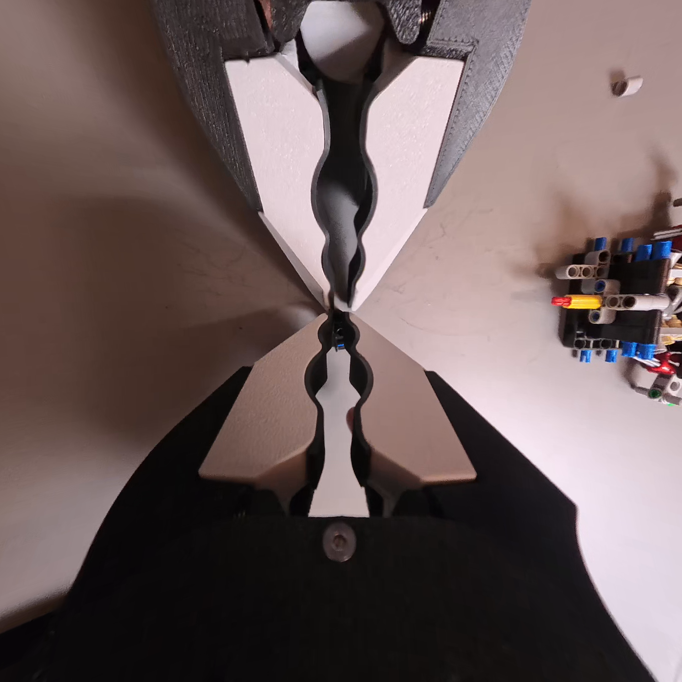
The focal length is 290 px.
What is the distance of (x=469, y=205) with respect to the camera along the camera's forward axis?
0.523 ft

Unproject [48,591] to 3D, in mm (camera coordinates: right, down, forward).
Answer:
(-174, 149, 170)

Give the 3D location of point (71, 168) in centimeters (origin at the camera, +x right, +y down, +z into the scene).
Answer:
(-13.2, -8.5, 14.1)

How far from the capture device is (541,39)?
5.87 inches

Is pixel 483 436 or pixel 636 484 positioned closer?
pixel 483 436

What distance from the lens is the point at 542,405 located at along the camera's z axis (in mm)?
181

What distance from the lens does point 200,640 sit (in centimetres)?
3.9

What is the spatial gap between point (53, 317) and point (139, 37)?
14.3 centimetres

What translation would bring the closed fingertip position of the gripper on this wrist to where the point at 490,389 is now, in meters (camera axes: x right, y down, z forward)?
(0.092, 0.045, 0.024)

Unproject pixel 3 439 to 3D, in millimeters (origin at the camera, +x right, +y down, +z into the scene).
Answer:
(-184, 54, 156)

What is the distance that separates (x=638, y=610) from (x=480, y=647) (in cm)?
30.6

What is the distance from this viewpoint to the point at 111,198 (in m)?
0.144

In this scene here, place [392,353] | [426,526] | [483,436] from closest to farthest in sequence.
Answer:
1. [426,526]
2. [483,436]
3. [392,353]

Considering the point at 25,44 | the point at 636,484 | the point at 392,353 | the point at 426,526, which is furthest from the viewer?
the point at 636,484

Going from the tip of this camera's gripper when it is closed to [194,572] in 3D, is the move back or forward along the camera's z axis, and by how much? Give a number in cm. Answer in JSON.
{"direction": "back", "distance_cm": 10.7}

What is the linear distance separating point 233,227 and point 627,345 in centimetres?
21.4

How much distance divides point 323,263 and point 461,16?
0.265ft

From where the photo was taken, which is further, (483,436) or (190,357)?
(190,357)

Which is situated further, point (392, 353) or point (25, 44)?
point (25, 44)

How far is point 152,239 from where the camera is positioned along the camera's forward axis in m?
0.149

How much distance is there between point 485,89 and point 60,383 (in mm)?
227

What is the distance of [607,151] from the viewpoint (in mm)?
161

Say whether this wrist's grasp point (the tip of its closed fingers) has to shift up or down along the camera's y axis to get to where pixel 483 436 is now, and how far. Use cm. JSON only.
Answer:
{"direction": "down", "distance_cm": 3.9}

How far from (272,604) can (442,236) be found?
16.8cm

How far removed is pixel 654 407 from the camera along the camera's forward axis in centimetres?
18.8

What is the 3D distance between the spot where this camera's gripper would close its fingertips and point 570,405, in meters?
0.159

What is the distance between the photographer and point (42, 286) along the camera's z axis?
0.147 m
